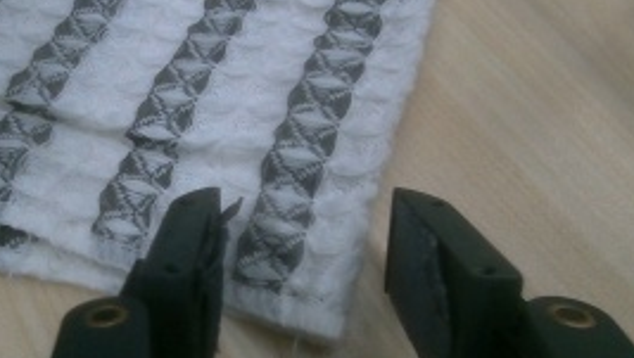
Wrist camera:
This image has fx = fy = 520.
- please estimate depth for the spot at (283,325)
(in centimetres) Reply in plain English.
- 10.6 centimeters, roughly.
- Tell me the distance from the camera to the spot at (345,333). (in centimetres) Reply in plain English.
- Around 10.9 centimeters.
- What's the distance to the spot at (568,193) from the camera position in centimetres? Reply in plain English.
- That's 12.8 centimeters.
